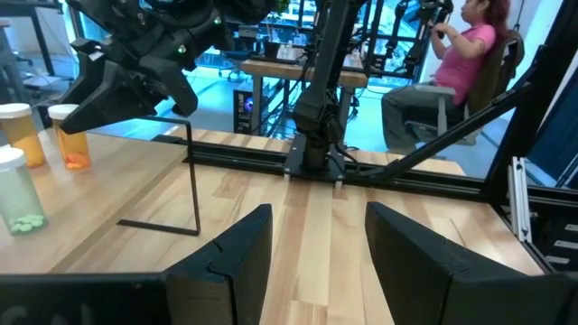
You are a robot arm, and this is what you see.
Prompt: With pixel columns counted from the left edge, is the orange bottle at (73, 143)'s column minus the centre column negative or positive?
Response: negative

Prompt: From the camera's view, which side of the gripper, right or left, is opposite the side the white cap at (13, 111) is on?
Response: right

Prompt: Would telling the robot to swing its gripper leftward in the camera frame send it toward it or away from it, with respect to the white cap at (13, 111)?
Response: toward it

